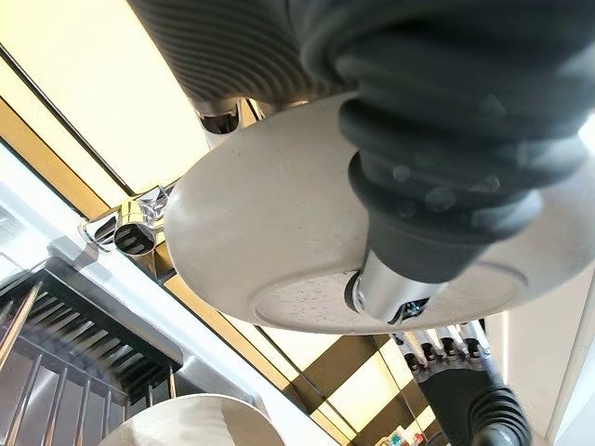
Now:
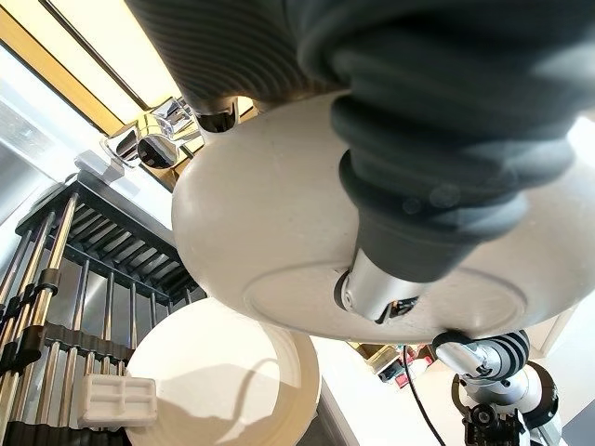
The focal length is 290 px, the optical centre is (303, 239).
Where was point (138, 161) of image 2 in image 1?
[115, 245]
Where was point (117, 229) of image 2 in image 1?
[79, 319]
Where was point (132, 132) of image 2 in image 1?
[113, 218]
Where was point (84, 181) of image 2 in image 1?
[52, 268]
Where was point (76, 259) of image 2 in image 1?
[28, 353]
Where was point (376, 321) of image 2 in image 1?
on the gripper
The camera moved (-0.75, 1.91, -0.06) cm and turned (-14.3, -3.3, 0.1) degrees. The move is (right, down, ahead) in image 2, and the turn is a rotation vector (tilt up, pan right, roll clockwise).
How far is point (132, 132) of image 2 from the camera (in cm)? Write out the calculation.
In image 1: (113, 218)
Lens distortion: small
Without the rotation = (113, 218) rotated by (14.3, 3.3, -0.1) degrees = (127, 145)
Disparity in y = 145 - 132 = 13 px
Pixels from centre = 145 - 239 = -94 px
Depth = (focal length * move down - pixels from centre * move ahead) / disparity = (290 * 1.91 - (-94) * (-0.06)) / 13 = (553.9 - 5.64) / 13 = 548.26 / 13 = 42.2 cm
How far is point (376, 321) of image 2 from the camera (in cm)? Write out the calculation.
In image 1: it moves with the camera, so can't triangulate
Estimated depth ~ 11.6 cm
